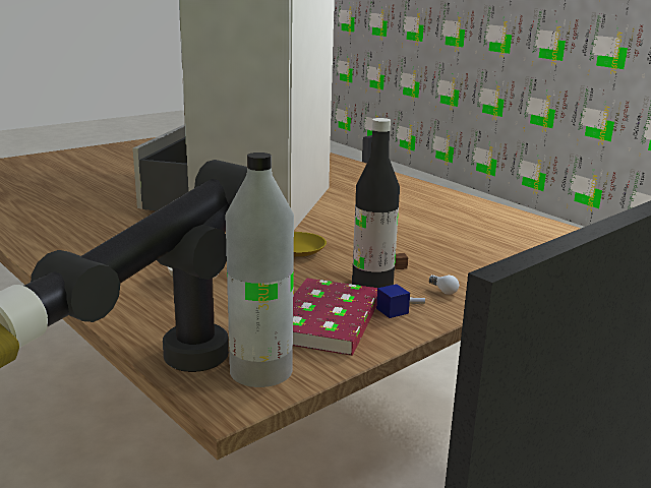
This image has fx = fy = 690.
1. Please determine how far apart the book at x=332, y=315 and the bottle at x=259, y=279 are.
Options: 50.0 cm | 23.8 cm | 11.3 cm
23.8 cm
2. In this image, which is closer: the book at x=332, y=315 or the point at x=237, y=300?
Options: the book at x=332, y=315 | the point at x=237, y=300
the point at x=237, y=300
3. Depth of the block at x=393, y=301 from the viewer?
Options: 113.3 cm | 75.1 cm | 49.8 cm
113.3 cm
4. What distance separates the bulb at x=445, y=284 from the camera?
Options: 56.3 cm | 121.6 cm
121.6 cm
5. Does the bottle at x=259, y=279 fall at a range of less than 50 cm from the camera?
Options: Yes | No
No
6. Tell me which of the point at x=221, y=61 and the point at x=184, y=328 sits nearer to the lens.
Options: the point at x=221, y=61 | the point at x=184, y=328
the point at x=184, y=328
